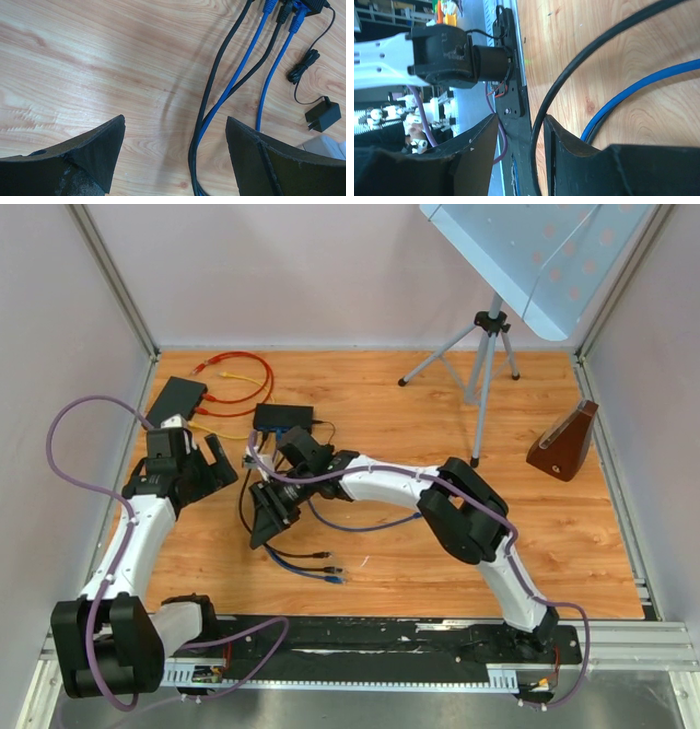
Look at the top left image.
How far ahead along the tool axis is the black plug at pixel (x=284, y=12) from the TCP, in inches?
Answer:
6.6 inches
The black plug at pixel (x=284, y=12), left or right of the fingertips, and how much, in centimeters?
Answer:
15.2 centimeters to the right
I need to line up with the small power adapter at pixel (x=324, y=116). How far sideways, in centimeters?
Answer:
25.8 centimeters to the right
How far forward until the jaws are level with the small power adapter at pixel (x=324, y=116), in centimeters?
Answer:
8.7 centimeters
